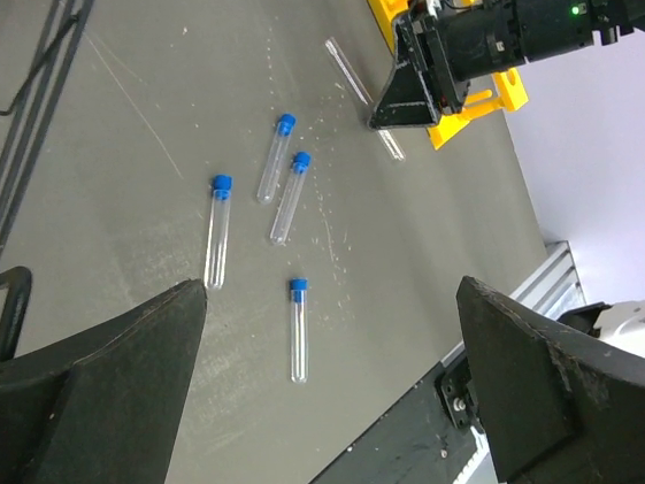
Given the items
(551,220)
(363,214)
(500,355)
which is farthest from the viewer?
(551,220)

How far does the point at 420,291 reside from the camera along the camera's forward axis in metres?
0.487

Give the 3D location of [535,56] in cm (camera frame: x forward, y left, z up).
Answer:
(34.4, -16.7, 14.5)

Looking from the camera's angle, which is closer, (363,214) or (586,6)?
(586,6)

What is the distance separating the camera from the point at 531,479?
94 millimetres

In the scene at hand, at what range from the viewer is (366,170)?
1.505ft

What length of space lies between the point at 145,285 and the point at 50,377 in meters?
0.248

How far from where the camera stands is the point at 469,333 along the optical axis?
134 mm

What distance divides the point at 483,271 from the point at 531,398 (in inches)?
19.92

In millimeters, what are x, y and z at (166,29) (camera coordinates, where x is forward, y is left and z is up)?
(339, 120, 163)

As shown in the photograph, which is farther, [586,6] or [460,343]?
[460,343]

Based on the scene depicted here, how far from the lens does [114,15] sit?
1.031 ft

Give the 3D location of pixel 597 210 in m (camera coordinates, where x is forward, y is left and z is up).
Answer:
(0.688, -0.427, 0.048)

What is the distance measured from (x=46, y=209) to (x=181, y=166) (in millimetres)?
94

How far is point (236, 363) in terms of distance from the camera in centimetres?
34.0

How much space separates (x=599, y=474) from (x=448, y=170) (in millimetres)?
511

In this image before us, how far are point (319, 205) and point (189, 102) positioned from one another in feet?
0.465

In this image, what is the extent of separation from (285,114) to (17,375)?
0.347 m

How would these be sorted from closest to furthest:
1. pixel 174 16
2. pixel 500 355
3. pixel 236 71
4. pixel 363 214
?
1. pixel 500 355
2. pixel 174 16
3. pixel 236 71
4. pixel 363 214

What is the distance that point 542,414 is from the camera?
8.8 centimetres

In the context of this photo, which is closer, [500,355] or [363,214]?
[500,355]

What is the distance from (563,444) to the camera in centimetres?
8.0

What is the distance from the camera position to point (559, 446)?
3.22 inches
